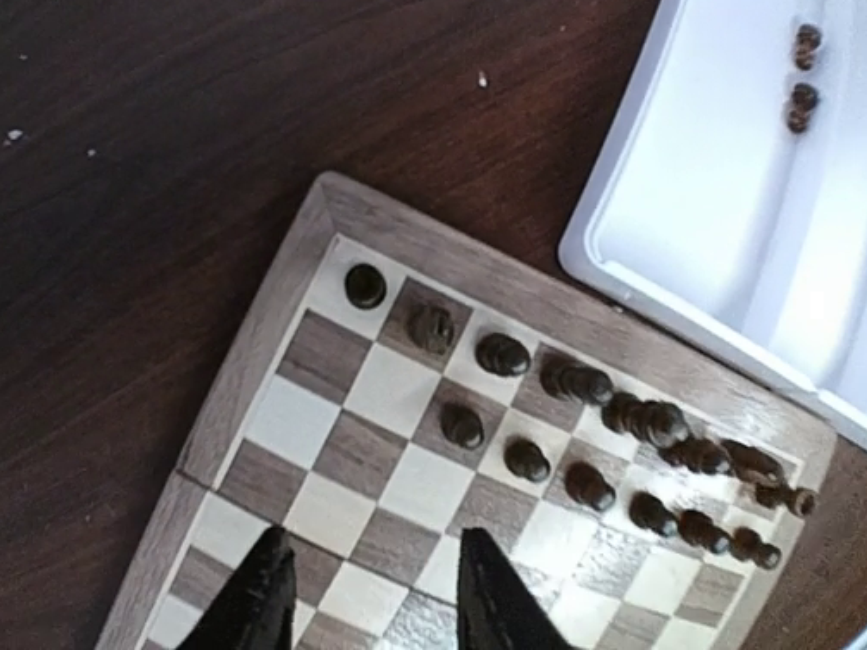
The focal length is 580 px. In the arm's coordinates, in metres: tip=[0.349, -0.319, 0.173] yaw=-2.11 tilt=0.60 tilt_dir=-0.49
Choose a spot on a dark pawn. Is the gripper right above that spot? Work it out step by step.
Dark pawn: pixel (502, 356)
Where the gripper would land: (387, 442)
Error right in the picture ≈ 0.044 m
Error up in the picture ≈ 0.035 m
Picture right, in the arm's axes = (cos(yaw), sin(yaw)) = (cos(-2.11), sin(-2.11)) = (-0.513, -0.858)
Picture up, in the arm's axes = (-sin(yaw), cos(yaw)) = (0.858, -0.513)
Move = error right × picture right + error up × picture up = 0.044 × (-0.513, -0.858) + 0.035 × (0.858, -0.513) = (0.007, -0.056) m
Target = tip + move = (0.349, -0.319) + (0.007, -0.056) = (0.356, -0.375) m
Length of the move = √(0.007² + (-0.056)²) = 0.056 m
Lined up (within 0.02 m)? 0.056 ≥ 0.02, so no
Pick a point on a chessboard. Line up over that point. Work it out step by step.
Chessboard: pixel (318, 438)
Where the gripper would land: (387, 442)
Error right in the picture ≈ -0.028 m
Error up in the picture ≈ 0.001 m
Picture right, in the arm's axes = (cos(yaw), sin(yaw)) = (cos(-2.11), sin(-2.11)) = (-0.513, -0.858)
Picture up, in the arm's axes = (-sin(yaw), cos(yaw)) = (0.858, -0.513)
Move = error right × picture right + error up × picture up = -0.028 × (-0.513, -0.858) + 0.001 × (0.858, -0.513) = (0.015, 0.024) m
Target = tip + move = (0.349, -0.319) + (0.015, 0.024) = (0.364, -0.295) m
Length of the move = √(0.015² + 0.024²) = 0.028 m
Lined up to begin with (within 0.02 m)? 0.028 ≥ 0.02, so no
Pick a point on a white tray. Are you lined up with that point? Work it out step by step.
White tray: pixel (755, 237)
Where the gripper would land: (387, 442)
Error right in the picture ≈ 0.188 m
Error up in the picture ≈ 0.088 m
Picture right, in the arm's axes = (cos(yaw), sin(yaw)) = (cos(-2.11), sin(-2.11)) = (-0.513, -0.858)
Picture up, in the arm's axes = (-sin(yaw), cos(yaw)) = (0.858, -0.513)
Move = error right × picture right + error up × picture up = 0.188 × (-0.513, -0.858) + 0.088 × (0.858, -0.513) = (-0.021, -0.206) m
Target = tip + move = (0.349, -0.319) + (-0.021, -0.206) = (0.328, -0.525) m
Length of the move = √((-0.021)² + (-0.206)²) = 0.207 m
Lined up (within 0.02 m)? 0.207 ≥ 0.02, so no
